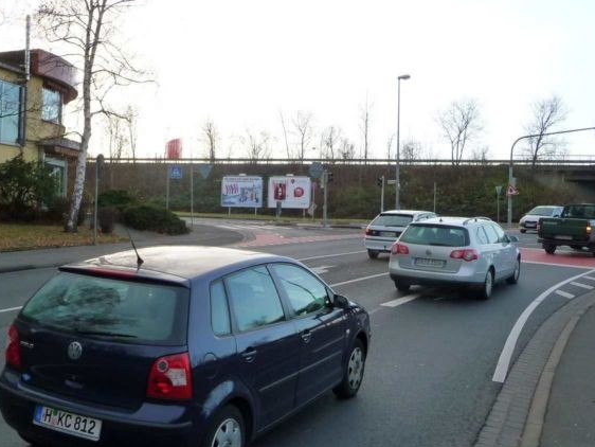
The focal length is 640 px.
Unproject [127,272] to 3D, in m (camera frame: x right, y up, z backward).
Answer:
(-1.13, -0.33, -4.21)

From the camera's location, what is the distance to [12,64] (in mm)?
30321

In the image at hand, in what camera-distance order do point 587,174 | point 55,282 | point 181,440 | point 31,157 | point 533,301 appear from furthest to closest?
point 587,174 → point 31,157 → point 533,301 → point 55,282 → point 181,440

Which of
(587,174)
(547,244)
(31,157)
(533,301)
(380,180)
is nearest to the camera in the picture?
(533,301)

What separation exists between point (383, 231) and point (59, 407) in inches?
654

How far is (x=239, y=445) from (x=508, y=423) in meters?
2.64

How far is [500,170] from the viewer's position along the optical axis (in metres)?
62.1

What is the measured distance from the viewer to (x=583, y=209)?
24793mm

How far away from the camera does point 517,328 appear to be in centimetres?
1003

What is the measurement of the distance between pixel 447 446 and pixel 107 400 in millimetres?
2744

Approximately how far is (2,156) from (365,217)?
35279mm

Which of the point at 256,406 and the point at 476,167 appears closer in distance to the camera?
the point at 256,406

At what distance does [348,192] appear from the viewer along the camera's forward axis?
199 ft

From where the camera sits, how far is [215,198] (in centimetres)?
6129

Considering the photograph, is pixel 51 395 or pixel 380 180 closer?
pixel 51 395

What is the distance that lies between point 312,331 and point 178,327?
156cm

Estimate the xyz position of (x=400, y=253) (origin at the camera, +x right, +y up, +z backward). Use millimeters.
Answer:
(2050, -605, -13058)

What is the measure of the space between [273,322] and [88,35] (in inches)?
873

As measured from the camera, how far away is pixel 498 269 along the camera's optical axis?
1370 cm

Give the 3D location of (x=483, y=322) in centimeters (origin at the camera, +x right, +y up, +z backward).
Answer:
(295, -158, -1050)

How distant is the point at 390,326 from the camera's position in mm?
9767

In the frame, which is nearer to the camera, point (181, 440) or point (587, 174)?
point (181, 440)

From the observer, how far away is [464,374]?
24.0ft
